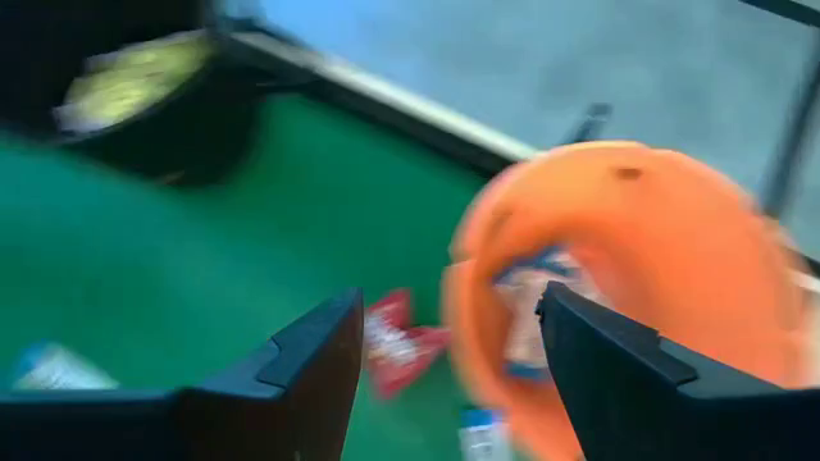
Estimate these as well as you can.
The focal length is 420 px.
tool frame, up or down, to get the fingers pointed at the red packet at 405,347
down
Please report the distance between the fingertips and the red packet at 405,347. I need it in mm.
206mm
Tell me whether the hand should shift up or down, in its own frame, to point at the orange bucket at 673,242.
down
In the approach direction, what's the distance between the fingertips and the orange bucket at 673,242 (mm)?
148mm
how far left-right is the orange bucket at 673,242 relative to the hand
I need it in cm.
15.2cm right
